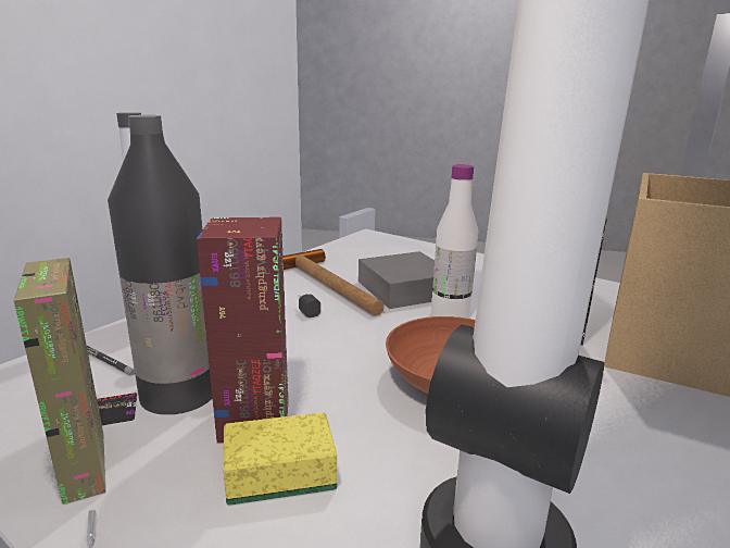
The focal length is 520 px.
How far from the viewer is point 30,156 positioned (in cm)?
82.7

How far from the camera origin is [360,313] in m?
0.819

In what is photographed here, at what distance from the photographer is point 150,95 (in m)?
0.972

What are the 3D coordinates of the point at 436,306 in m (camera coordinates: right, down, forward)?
(0.108, 0.049, 0.800)

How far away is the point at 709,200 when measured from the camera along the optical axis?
0.741 metres

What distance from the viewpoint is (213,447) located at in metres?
0.518

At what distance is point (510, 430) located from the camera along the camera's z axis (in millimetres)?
320

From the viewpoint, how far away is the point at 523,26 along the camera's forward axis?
28.6 cm

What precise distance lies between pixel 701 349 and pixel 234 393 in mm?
537

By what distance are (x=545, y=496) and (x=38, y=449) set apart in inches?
18.55

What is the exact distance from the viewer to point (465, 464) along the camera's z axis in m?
0.368

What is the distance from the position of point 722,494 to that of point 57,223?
3.233 ft

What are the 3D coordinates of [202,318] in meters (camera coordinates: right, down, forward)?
(-0.175, 0.048, 0.556)

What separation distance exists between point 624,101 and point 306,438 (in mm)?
362

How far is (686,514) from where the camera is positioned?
1.500 feet

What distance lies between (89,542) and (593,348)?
2.079 feet

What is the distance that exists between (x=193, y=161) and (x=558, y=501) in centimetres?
92.3

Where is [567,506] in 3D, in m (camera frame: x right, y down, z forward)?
(0.176, 0.202, 0.462)
